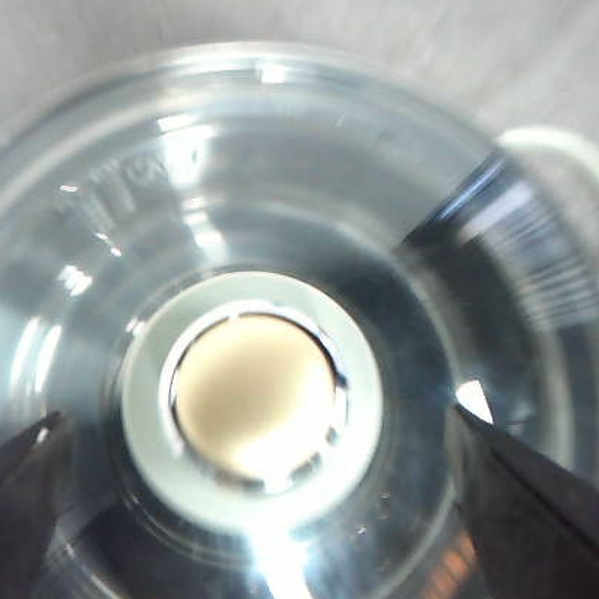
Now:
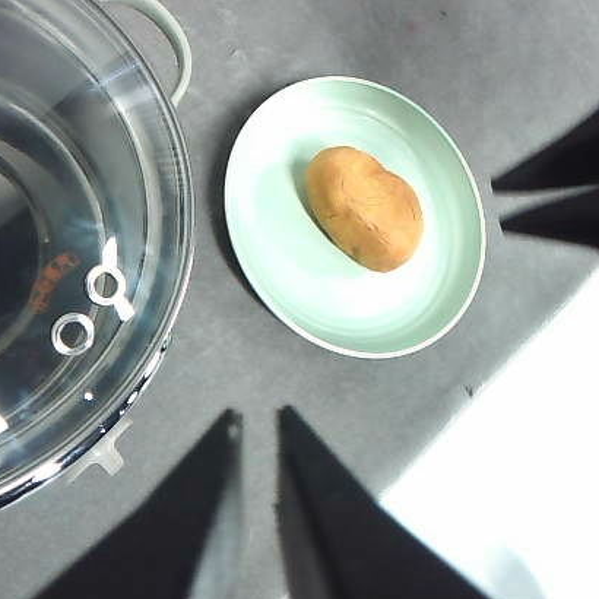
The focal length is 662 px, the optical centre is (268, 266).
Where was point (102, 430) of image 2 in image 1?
out of view
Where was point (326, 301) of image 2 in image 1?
out of view
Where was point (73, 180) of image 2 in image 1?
[436, 339]
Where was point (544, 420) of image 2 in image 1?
out of view
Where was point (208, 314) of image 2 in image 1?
hidden
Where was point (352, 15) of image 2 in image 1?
out of view
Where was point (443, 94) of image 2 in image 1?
out of view
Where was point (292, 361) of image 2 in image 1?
out of view
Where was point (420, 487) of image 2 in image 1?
out of view
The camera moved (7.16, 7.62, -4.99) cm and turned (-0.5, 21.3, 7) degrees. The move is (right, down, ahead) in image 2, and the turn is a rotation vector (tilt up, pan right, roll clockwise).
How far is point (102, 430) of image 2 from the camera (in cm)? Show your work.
Same point in image 1: out of view, so can't triangulate
Depth by eye ≈ 26.8 cm
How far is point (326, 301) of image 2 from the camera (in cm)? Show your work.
Same point in image 1: out of view, so can't triangulate
Depth by eye ≈ 46.0 cm
